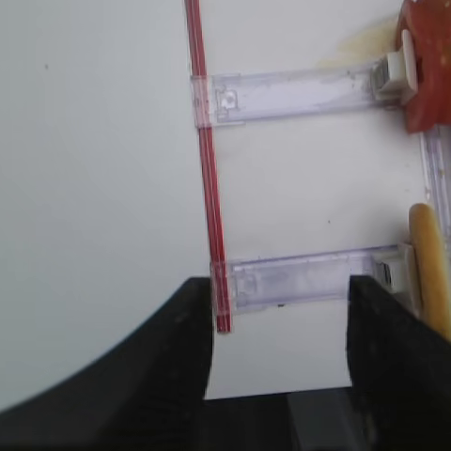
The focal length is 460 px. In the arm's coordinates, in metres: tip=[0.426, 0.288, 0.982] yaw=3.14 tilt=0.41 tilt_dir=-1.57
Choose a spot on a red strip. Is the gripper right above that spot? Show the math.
Red strip: pixel (194, 14)
Where the gripper would land: (277, 251)
Gap right in the picture ≈ -0.060 m
Gap up in the picture ≈ 0.178 m
Picture right, in the arm's axes = (cos(yaw), sin(yaw)) = (cos(3.14), sin(3.14)) = (-1.000, 0.002)
Picture up, in the arm's axes = (-sin(yaw), cos(yaw)) = (-0.002, -1.000)
Move = gap right * picture right + gap up * picture up = -0.060 * (-1.000, 0.002) + 0.178 * (-0.002, -1.000) = (0.060, -0.178) m
New position = tip + move = (0.426, 0.288) + (0.060, -0.178) = (0.486, 0.110) m
Distance to move = sqrt(0.060^2 + (-0.178)^2) = 0.188 m
Lined up (within 0.02 m)? 0.188 >= 0.02, so no
